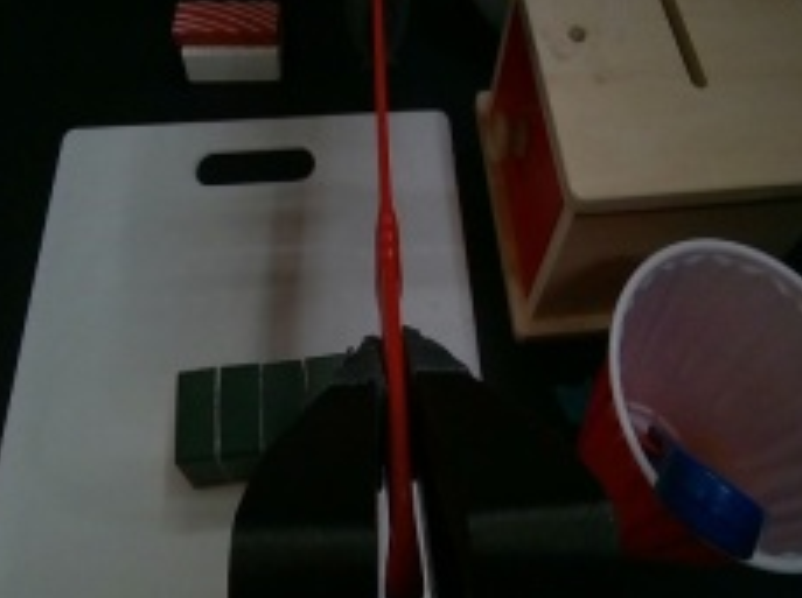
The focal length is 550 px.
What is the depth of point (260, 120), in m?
0.385
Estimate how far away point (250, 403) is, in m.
0.275
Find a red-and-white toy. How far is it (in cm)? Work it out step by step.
Pixel: (225, 33)
Endpoints: (176, 41), (278, 41)
Span in pixels = 278 - 176 = 102 px
Actual span ≈ 7.1 cm
Depth = focal length * actual span / span in pixels = 550 * 7.1 / 102 = 38.3 cm
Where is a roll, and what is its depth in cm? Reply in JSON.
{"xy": [274, 410], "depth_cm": 27.3}
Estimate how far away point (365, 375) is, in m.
0.116
